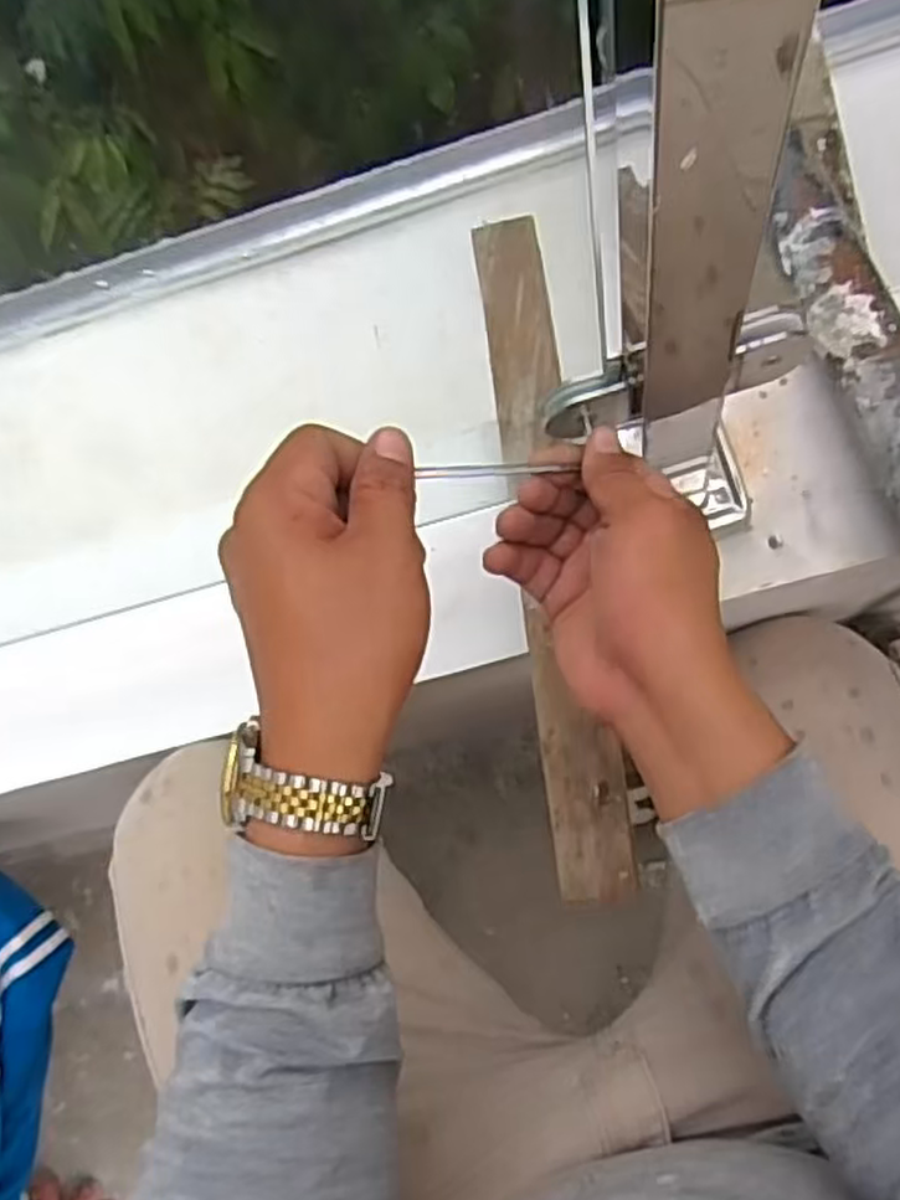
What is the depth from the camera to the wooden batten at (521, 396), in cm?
49.3
